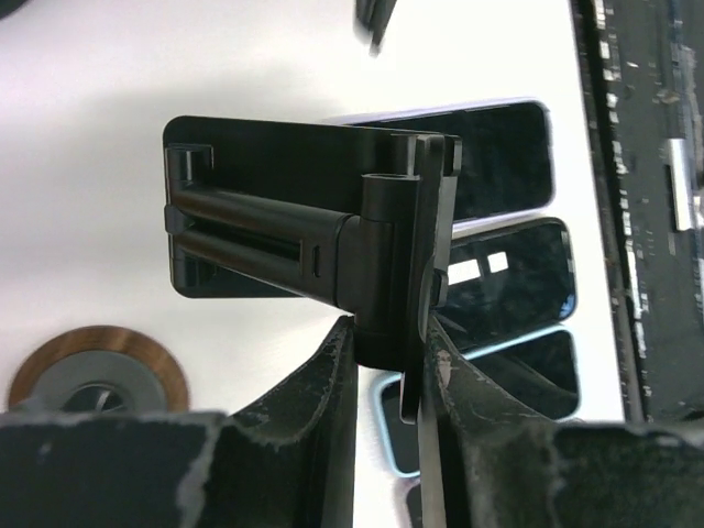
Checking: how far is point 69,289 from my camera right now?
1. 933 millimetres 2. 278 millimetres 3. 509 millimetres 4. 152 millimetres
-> 2
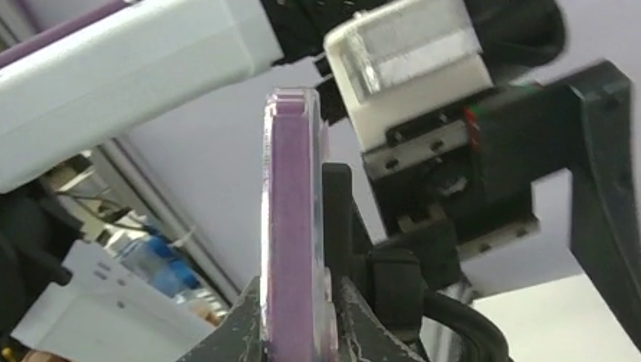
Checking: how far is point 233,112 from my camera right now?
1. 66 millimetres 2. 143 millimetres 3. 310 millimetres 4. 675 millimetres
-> 4
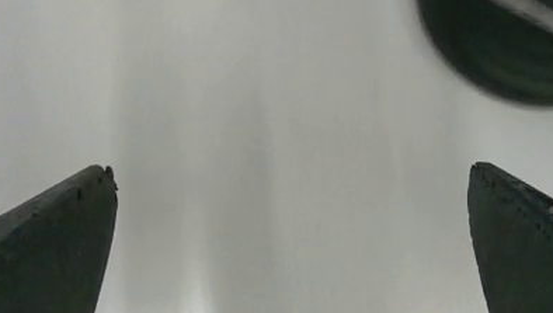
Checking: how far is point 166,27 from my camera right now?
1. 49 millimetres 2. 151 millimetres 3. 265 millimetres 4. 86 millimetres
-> 3
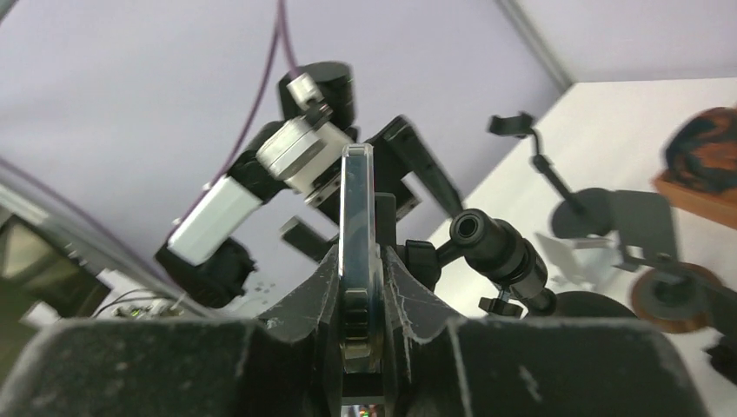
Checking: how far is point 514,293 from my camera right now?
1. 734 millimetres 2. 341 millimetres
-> 2
